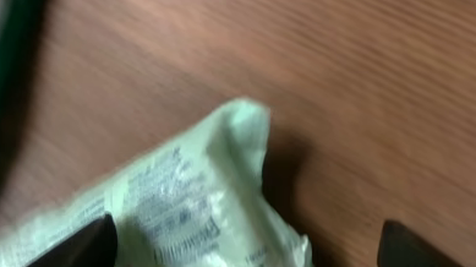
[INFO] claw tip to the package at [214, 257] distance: 9 millimetres
